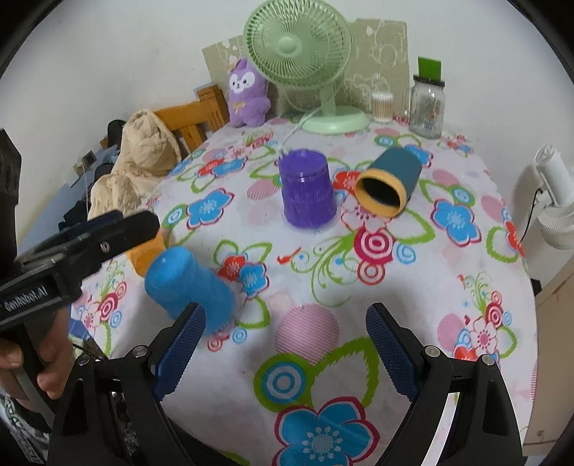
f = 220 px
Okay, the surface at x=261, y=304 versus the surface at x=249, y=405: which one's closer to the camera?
surface at x=249, y=405
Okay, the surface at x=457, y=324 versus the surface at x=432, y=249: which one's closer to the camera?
surface at x=457, y=324
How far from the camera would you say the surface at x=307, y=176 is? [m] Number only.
0.214
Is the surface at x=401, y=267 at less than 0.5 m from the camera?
yes
